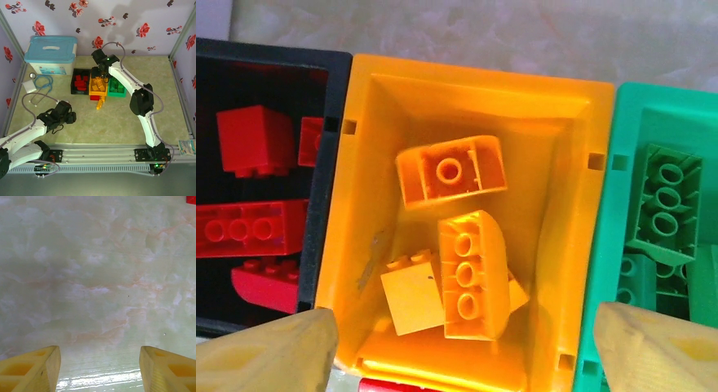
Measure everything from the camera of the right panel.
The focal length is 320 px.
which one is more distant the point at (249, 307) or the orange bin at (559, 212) The point at (249, 307)
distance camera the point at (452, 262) 16.9 centimeters
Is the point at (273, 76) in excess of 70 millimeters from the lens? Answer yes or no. Yes
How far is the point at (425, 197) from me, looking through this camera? 16.9 centimeters
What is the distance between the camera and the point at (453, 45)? 22.1 centimeters
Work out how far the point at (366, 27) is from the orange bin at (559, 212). 18.8 centimeters
